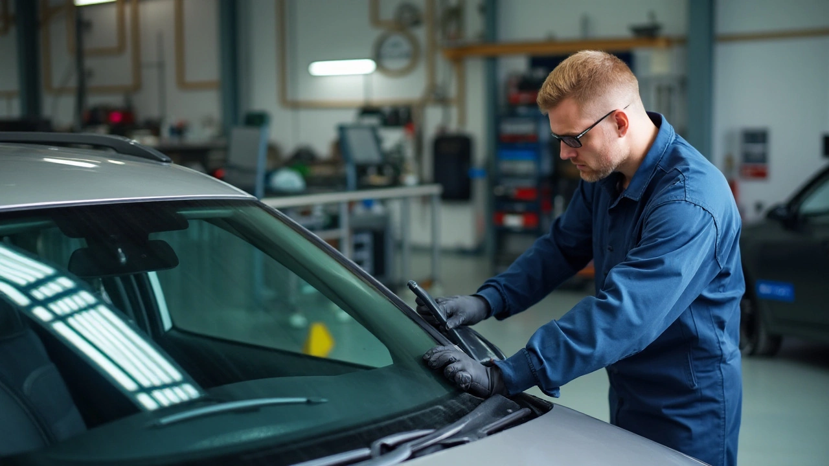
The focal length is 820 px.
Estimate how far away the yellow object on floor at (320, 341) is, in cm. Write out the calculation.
Edges: (318, 322), (318, 357)
True size ≈ 11.7 cm
Size in the image = 357 - 322 = 35 px
Depth = focal length · true size / size in the image = 820 · 11.7 / 35 = 274.1 cm
